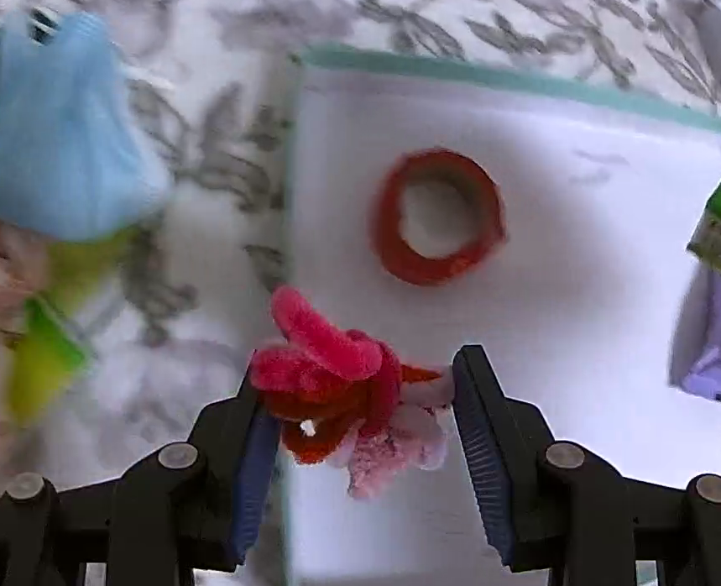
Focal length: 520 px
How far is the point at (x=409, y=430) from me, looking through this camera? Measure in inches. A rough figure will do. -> 5 inches or so.
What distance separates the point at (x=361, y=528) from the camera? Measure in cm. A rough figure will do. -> It's about 19 centimeters away.
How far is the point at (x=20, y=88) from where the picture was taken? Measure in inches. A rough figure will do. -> About 5 inches from the camera.
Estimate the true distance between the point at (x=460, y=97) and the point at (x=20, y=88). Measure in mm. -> Roughly 191 millimeters.
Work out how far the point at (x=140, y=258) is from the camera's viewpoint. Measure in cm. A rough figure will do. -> The point at (x=140, y=258) sits about 20 centimeters away.
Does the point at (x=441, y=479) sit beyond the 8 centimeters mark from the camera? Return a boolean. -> true
